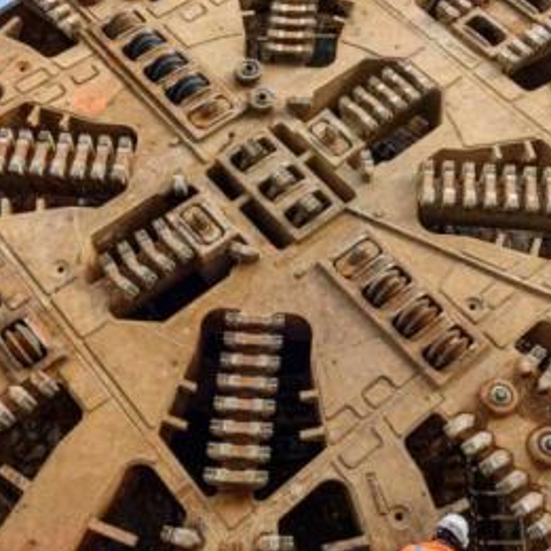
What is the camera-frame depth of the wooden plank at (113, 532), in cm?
525.6
